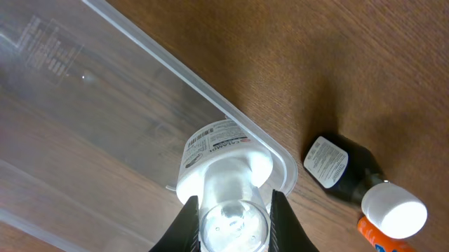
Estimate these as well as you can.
Input: Would the gripper fingertips be able to reach the orange tube at (367, 229) by moving at most 20 inches in a straight line? Return a boolean.
Output: true
Input: When the orange tube at (367, 229) is moved to the white bottle at (226, 163), is the motion up or down in the image?
Output: up
Input: Given the dark bottle at (340, 164) and the container at (106, 105), which one is farther from the end-effector's fingertips?
Output: the container
Input: How does the white bottle at (226, 163) compare with the container at (106, 105) in distance from the camera? Answer farther or closer.
Output: closer
Input: For the white bottle at (226, 163), the stationary target, which direction must the dark bottle at (340, 164) be moved horizontally in the image?
Output: left
